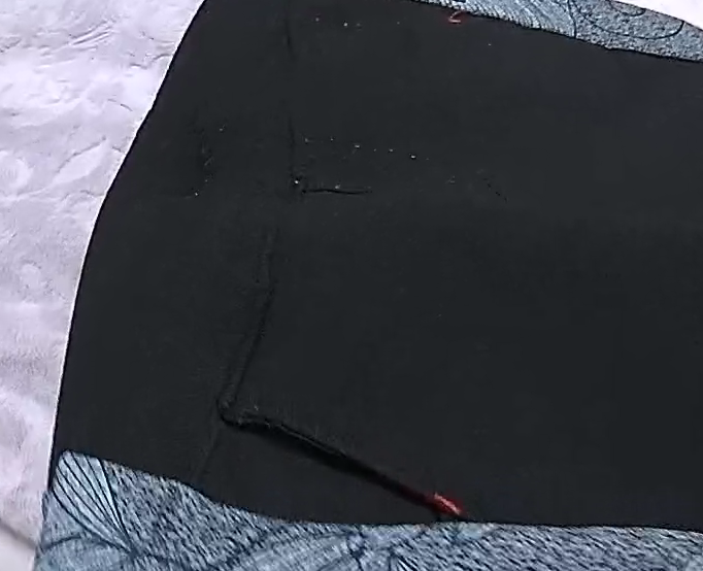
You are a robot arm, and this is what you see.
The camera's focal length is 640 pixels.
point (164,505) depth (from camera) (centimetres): 18.9
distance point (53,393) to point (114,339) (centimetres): 3.2
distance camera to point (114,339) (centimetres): 22.0
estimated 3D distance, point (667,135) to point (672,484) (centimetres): 18.7
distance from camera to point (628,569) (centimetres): 18.2
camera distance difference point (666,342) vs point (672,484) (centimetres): 3.1
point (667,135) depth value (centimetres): 30.2
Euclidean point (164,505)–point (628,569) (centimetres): 15.7
